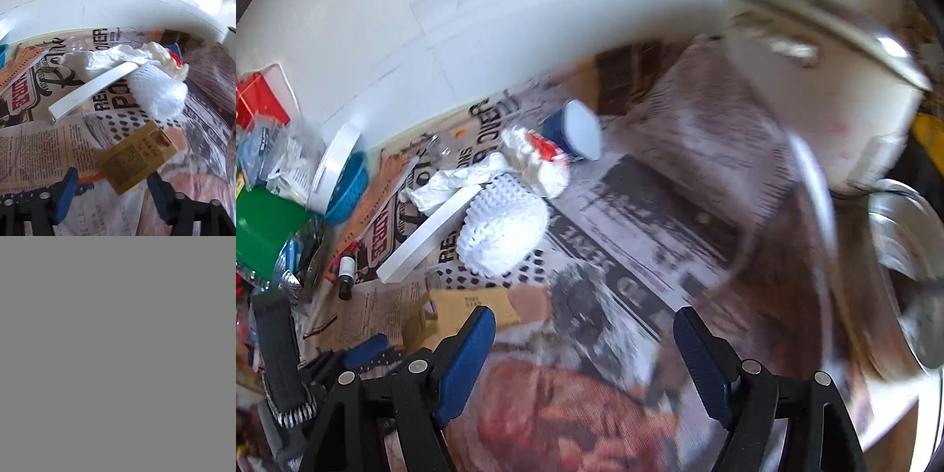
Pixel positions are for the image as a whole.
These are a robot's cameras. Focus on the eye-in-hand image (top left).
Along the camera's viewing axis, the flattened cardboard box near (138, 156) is 10.3 centimetres out.
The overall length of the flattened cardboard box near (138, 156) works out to 6.4 centimetres.
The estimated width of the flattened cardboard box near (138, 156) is 3.6 centimetres.
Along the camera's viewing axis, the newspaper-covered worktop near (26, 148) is 14.3 centimetres out.
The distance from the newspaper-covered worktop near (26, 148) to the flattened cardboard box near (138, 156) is 13.8 centimetres.
